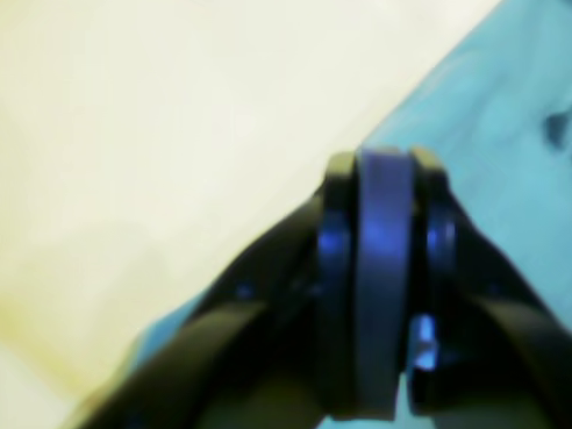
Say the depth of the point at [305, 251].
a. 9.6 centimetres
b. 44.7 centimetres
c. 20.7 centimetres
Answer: a. 9.6 centimetres
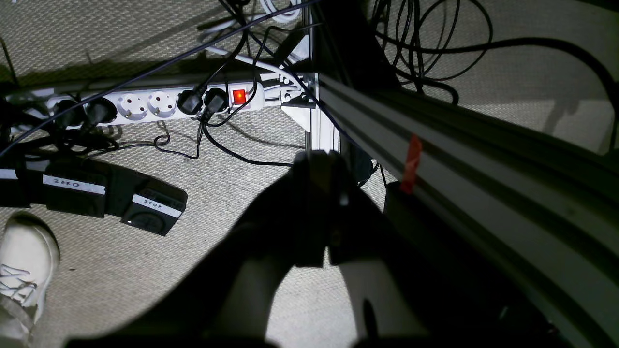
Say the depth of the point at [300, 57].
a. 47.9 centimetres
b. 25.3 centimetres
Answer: a. 47.9 centimetres
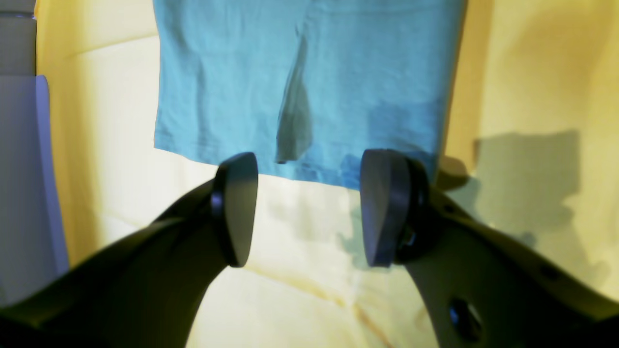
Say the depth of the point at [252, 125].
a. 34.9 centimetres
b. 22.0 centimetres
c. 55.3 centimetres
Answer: b. 22.0 centimetres
